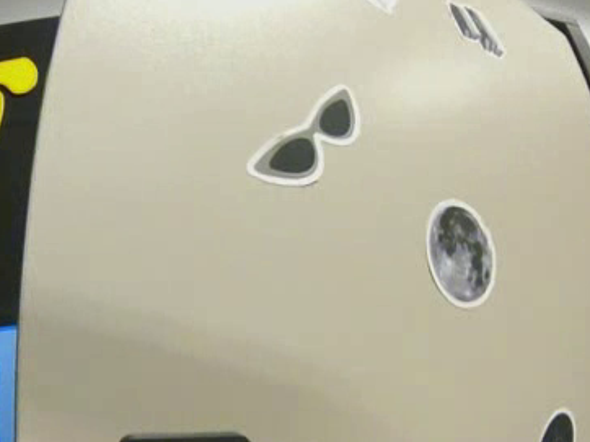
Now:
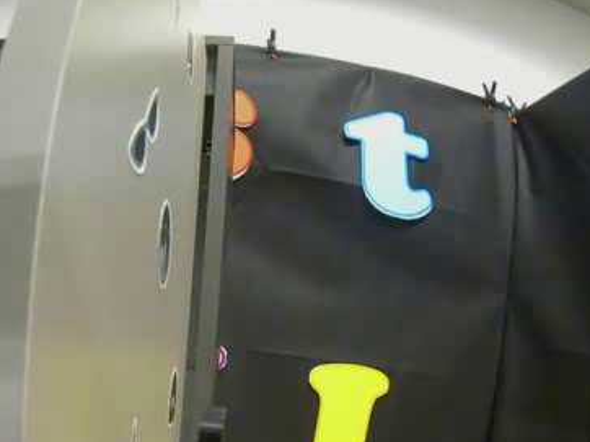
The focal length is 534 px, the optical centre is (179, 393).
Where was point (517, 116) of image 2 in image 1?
out of view
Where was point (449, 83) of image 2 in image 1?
out of view
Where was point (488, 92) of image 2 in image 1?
out of view
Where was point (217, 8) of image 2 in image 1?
out of view
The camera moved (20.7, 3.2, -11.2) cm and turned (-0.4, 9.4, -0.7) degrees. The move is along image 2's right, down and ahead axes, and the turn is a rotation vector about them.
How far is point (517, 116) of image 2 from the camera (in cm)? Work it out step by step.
Match in image 1: out of view, so can't triangulate
Depth ≈ 76.6 cm
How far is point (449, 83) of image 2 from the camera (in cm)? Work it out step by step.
Match in image 1: out of view, so can't triangulate
Depth ≈ 77.2 cm
